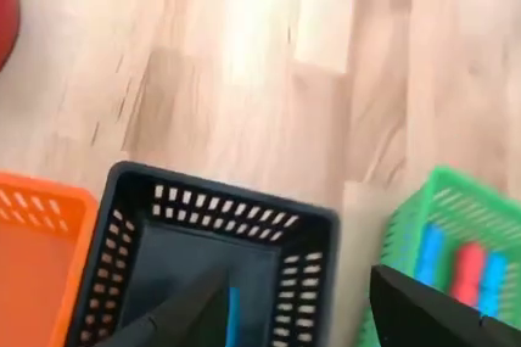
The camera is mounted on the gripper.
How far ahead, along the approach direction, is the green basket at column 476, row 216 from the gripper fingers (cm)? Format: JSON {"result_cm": 13.7}
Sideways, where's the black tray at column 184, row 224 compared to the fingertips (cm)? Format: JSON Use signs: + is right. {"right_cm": -5.8}
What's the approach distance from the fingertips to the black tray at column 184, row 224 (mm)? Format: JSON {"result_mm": 113}
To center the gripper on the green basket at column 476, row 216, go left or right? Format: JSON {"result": "right"}
